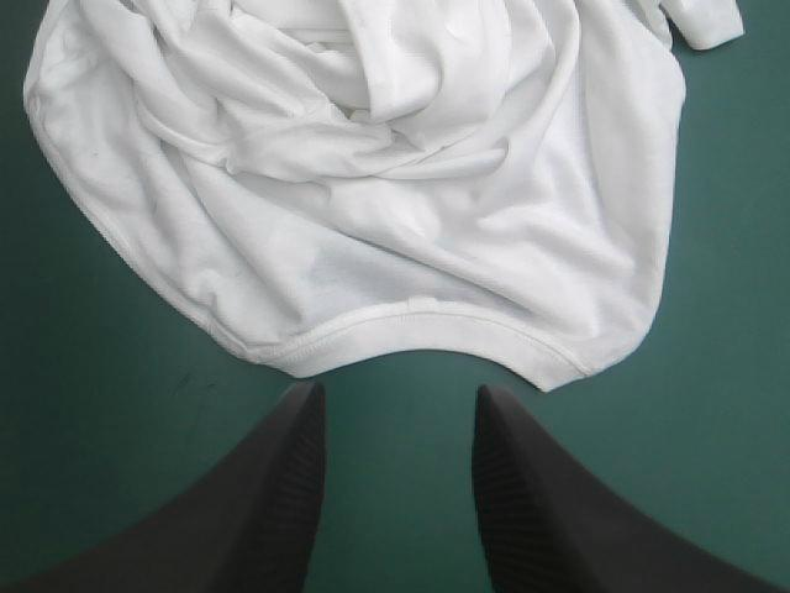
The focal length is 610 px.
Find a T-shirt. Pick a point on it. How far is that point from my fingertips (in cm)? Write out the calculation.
Where the fingertips would meet: pixel (400, 428), depth: about 12.2 cm
T-shirt: pixel (347, 182), depth: about 32.4 cm
Forward = object depth - fingertip depth = 32.4 - 12.2 = 20.2 cm
Right of the fingertips: about -2.6 cm
Down from the fingertips: about -7.8 cm
Straight-line distance = sqrt(forward^2 + right^2 + down^2) = sqrt(20.2^2 + (-2.6)^2 + (-7.8)^2) = 21.8 cm
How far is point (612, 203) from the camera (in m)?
0.348
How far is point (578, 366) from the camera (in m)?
0.336
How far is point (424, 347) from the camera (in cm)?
32.7
